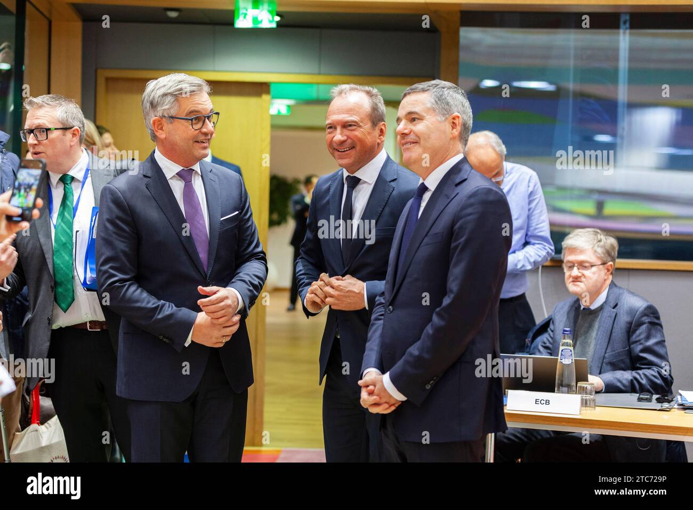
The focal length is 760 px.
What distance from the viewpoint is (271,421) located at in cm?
582

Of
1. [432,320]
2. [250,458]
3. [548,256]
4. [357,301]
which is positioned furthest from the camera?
[250,458]

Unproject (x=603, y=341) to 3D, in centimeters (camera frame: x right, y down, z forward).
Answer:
(113, 38, 334)

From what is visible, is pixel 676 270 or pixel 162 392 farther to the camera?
pixel 676 270

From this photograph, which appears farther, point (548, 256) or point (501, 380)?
point (548, 256)

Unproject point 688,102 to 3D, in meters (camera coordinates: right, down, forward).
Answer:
(2.15, -0.96, 4.78)

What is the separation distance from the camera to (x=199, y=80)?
276cm

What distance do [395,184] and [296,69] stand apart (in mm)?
2961

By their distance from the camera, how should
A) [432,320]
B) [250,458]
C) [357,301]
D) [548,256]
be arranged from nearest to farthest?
[432,320] < [357,301] < [548,256] < [250,458]

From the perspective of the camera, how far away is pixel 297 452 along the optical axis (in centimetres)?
520

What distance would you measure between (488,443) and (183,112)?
1.67 m

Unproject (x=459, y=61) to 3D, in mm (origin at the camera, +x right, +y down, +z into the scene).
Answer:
(723, -1239, 4875)

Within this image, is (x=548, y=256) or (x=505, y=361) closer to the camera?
(x=505, y=361)

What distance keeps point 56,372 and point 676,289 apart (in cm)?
364

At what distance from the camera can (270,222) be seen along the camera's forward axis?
49.9 feet

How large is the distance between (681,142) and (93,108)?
4.07 m

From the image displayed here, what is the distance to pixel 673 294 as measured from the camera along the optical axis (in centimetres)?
475

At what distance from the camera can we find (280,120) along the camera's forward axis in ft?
47.1

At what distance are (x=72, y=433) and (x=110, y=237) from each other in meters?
1.05

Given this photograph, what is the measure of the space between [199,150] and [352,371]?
980 millimetres

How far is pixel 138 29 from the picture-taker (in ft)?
18.3

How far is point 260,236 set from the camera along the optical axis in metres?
5.66

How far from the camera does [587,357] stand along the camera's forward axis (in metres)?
3.39
